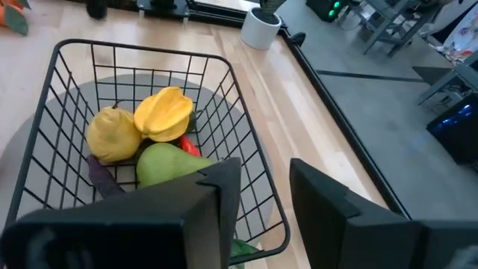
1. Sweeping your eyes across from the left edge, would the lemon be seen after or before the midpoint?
before
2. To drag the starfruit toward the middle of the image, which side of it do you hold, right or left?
right
